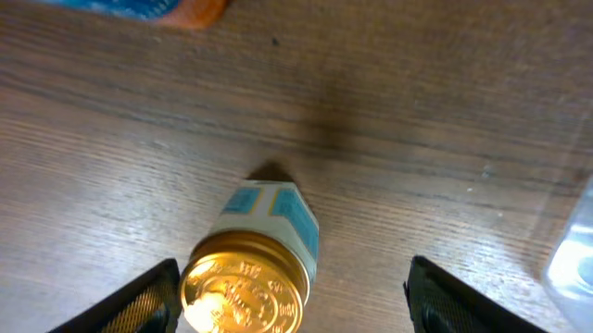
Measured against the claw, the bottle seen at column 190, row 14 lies left.
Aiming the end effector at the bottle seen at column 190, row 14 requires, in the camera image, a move up.
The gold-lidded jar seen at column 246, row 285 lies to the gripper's left.
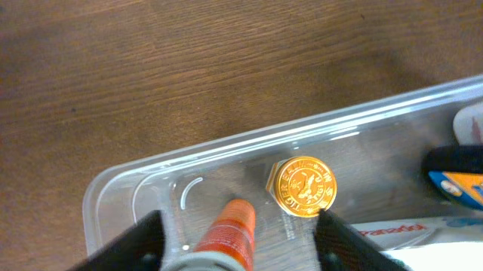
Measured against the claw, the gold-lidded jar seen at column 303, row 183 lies right.
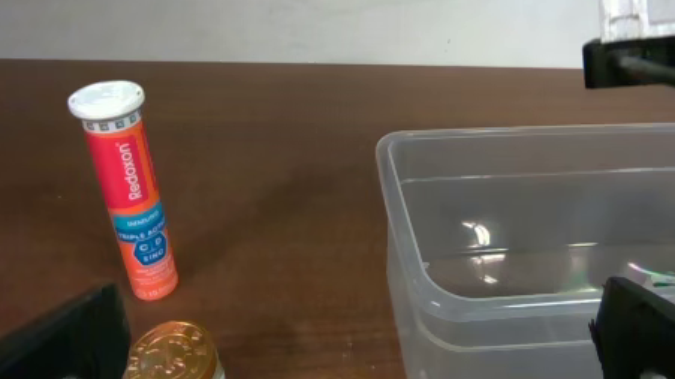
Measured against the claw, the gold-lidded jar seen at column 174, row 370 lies left.
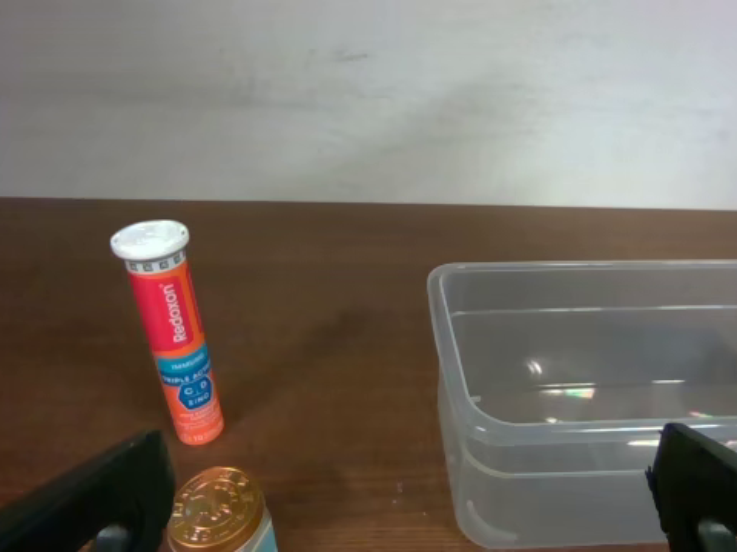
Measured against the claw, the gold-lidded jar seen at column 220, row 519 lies left.
